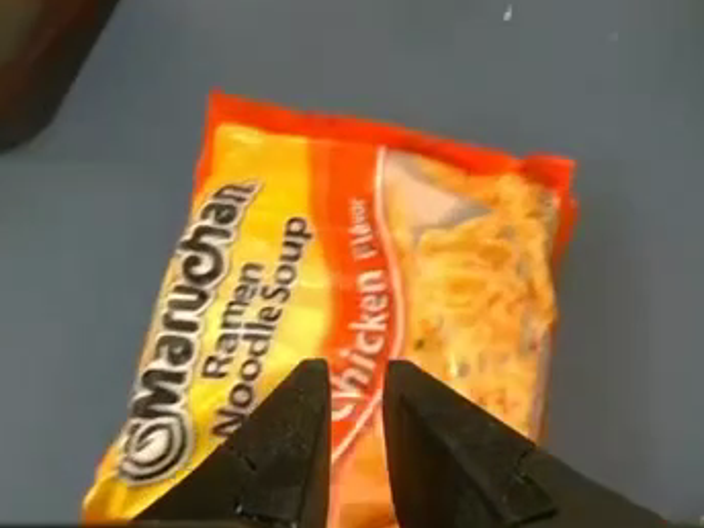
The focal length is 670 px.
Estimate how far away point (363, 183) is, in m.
0.196
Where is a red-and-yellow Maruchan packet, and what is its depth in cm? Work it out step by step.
Position in the image: (375, 236)
Edges: (160, 295), (539, 414)
Span in the image = sqrt((539 - 160)^2 + (414 - 295)^2) = 397 px
Real span ≈ 10.6 cm
Depth = focal length * real span / span in the image = 670 * 10.6 / 397 = 17.9 cm
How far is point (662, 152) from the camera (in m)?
0.213
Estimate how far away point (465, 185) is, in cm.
19.3
